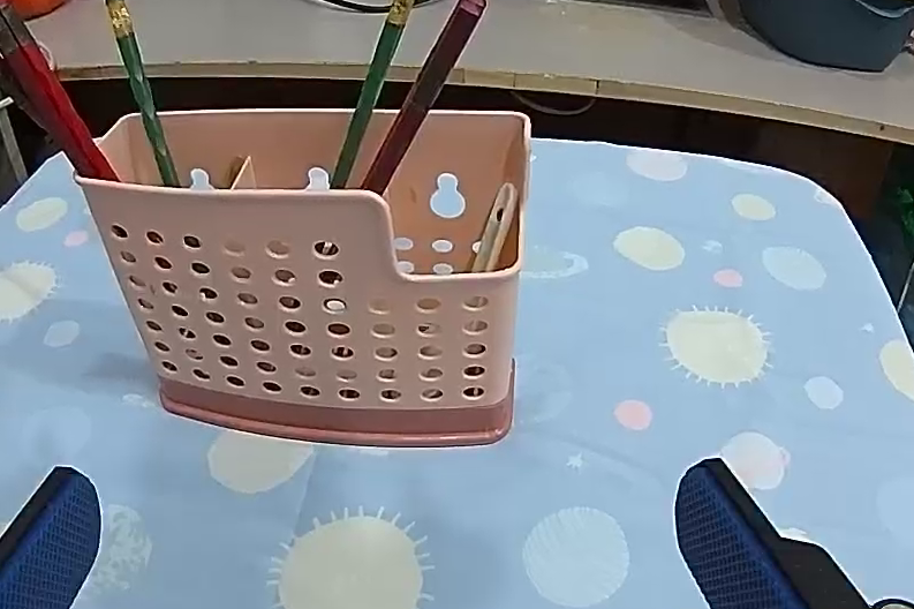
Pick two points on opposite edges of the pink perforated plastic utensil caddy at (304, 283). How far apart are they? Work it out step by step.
Actual span ≈ 16.0 cm
Edge pixels: (303, 440), (306, 109)
Span in pixels = √((306 - 303)² + (440 - 109)²) = 331 px
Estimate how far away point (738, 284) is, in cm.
41.8
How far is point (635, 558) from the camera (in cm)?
28.5
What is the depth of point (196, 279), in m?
0.297
